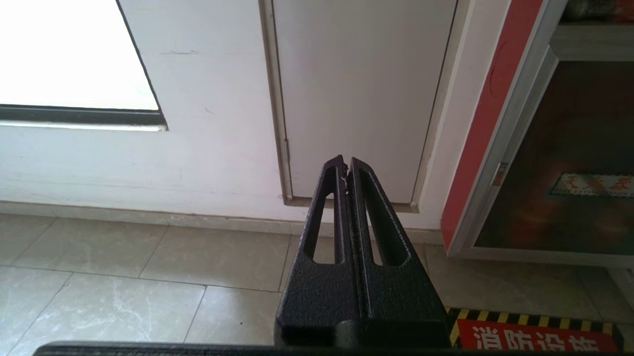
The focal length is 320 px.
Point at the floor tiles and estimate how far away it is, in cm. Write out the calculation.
Position in the image: (148, 291)
Endpoints: (39, 316), (200, 301)
Span in pixels = sqrt((200 - 39)**2 + (316 - 301)**2) = 162 px
Actual span ~ 62.2 cm
Distance from the camera = focal length * actual span / span in pixels = 320 * 62.2 / 162 = 122.9 cm
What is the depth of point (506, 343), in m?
1.09
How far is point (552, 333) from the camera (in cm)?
110.9
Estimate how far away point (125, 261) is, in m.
1.41
